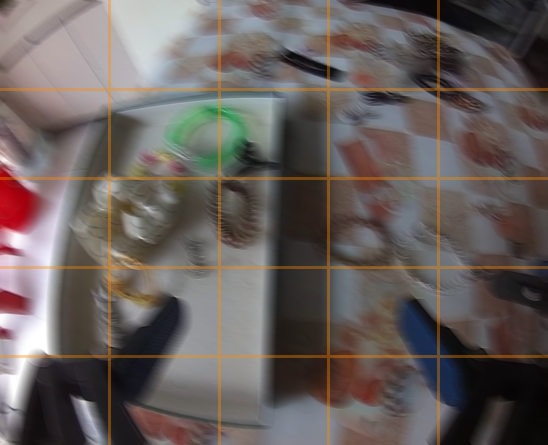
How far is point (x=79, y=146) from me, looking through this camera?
100.8 centimeters

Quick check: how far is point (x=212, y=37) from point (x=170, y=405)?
47.5 centimeters

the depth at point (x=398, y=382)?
16.9 centimeters

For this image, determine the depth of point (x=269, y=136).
24.9 centimeters

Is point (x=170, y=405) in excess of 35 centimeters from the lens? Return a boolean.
false

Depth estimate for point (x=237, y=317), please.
19.6 centimeters

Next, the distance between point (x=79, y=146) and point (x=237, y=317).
136.2 centimeters

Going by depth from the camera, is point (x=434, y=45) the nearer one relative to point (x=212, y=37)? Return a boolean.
true

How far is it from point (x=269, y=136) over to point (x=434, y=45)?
30.2 centimeters

